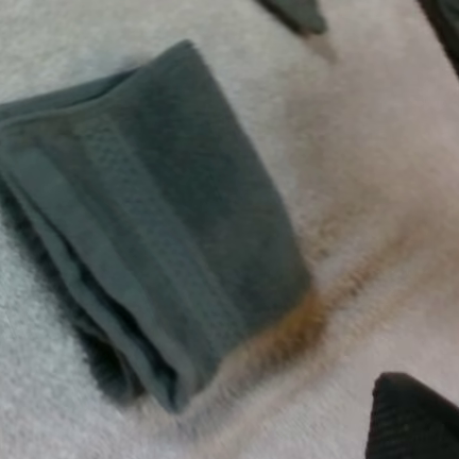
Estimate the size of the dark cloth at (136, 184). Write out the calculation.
Physical size ≈ 15.3 cm
Opposite edges: (86, 84), (222, 357)
Size in the image = √((222 - 86)² + (357 - 84)²) = 305 px
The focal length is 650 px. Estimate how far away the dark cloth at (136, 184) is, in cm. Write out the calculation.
Depth = focal length · physical size / size in the image = 650 · 15.3 / 305 = 32.6 cm
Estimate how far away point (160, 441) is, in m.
0.303
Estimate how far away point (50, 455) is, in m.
0.272
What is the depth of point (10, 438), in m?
0.264
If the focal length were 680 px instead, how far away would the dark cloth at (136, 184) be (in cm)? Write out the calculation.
Depth = focal length · physical size / size in the image = 680 · 15.3 / 305 = 34.1 cm
